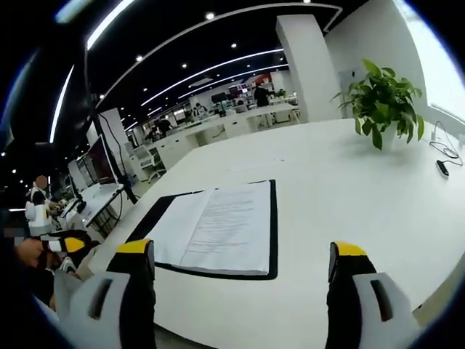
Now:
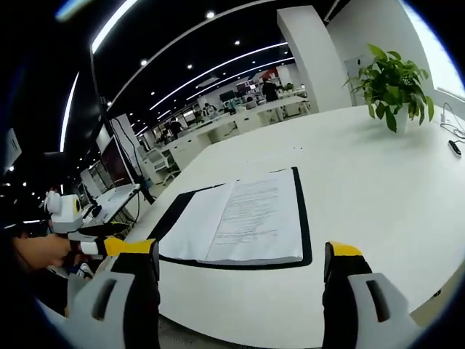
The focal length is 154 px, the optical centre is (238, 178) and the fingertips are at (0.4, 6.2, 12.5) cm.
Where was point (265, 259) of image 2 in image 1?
[233, 270]
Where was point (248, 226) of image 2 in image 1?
[220, 236]
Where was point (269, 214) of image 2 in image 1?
[241, 227]
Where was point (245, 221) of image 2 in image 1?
[218, 231]
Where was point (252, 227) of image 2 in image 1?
[224, 238]
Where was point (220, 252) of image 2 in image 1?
[193, 259]
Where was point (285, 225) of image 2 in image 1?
[256, 238]
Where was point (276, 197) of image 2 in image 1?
[250, 209]
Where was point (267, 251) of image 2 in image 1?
[235, 263]
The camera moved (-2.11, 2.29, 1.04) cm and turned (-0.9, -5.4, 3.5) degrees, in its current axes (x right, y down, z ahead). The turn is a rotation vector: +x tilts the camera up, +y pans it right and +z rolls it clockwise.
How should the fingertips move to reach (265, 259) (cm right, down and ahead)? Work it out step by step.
Match in image 1: (233, 270)
Lens distortion: too large to triangulate
Estimated depth ~ 22.7 cm
Right of the camera ~ 4.4 cm
Down from the camera ~ 13.4 cm
Offset = (right, down, depth) - fingertips = (4.4, 13.4, 22.7) - (0.4, 6.2, 12.5) = (4.0, 7.2, 10.2) cm
Is that point where the fingertips would close? no
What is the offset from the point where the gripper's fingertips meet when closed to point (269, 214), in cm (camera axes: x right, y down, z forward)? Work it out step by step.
Match in image 1: (241, 227)
Lens distortion: small
Without the rotation = (241, 227) rotated by (0.9, 5.4, -3.5) degrees = (258, 224)
Shift in x = 258 - 269 = -11 px
Pixels from centre = 258 - 238 = 20 px
Depth = (focal length * move right - pixels from centre * move ahead) / shift = (154 * (-2.11) - 20 * 1.04) / (-11) = (-324.94 - 20.8) / (-11) = -345.74 / (-11) = 31.4 cm
Right of the camera ~ 6.5 cm
Down from the camera ~ 7.7 cm
Offset = (right, down, depth) - fingertips = (6.5, 7.7, 31.4) - (0.4, 6.2, 12.5) = (6.1, 1.5, 18.9) cm
Is that point where the fingertips would close? no
